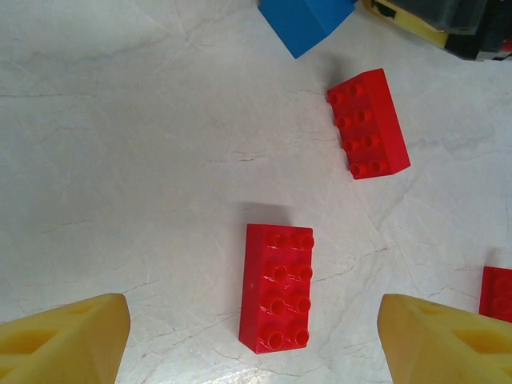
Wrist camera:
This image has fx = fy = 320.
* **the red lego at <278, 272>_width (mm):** 35
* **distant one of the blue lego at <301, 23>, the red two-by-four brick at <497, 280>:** red two-by-four brick
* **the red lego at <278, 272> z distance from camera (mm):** 159
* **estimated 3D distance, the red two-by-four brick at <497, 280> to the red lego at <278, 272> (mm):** 241
